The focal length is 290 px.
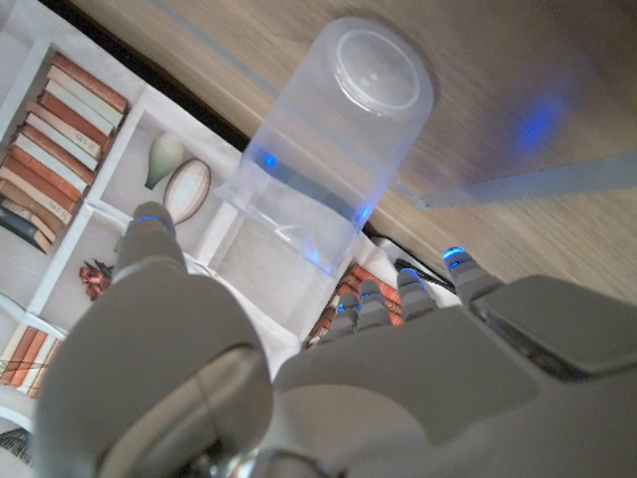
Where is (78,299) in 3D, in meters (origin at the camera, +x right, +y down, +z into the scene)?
(-0.385, 0.089, 0.433)

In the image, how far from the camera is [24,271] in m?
0.416

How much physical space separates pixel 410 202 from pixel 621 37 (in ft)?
0.682

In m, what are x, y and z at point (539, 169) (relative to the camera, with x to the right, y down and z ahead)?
(0.104, -0.030, 0.153)

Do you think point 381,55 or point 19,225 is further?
point 19,225

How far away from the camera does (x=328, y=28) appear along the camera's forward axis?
5.68 inches

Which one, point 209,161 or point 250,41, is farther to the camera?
point 209,161

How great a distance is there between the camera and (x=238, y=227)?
0.476m

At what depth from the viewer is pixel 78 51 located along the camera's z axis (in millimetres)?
416

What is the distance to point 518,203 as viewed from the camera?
189mm

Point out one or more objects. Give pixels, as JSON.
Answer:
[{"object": "cup", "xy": [332, 158]}]

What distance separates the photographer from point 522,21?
0.332ft

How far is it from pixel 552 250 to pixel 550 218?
0.043 meters

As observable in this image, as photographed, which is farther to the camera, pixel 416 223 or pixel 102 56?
pixel 102 56

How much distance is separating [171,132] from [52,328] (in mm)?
346

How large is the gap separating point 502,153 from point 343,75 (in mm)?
88

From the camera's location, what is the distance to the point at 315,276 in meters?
0.454

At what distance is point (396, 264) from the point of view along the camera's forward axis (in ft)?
1.578
